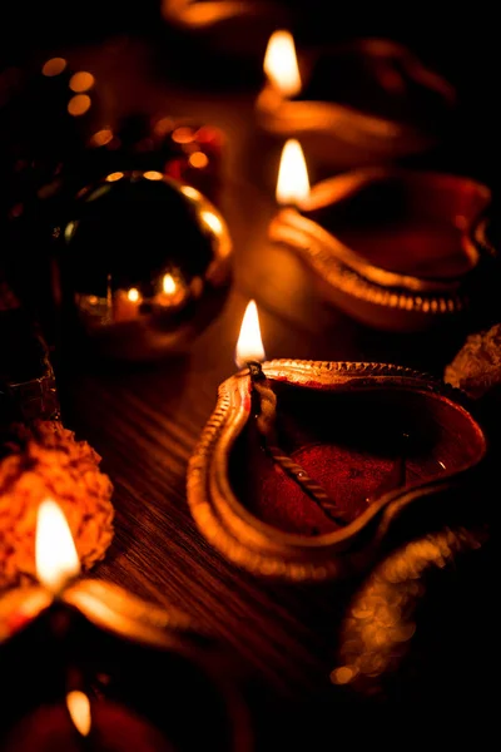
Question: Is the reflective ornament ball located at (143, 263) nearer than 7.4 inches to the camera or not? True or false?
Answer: False.

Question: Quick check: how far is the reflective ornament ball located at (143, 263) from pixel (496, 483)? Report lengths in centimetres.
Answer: 10.7 centimetres.

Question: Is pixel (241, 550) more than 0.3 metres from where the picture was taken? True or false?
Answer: False.

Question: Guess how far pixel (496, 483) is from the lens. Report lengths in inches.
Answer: 9.7 inches.

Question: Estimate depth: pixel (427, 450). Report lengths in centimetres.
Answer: 26.6 centimetres.

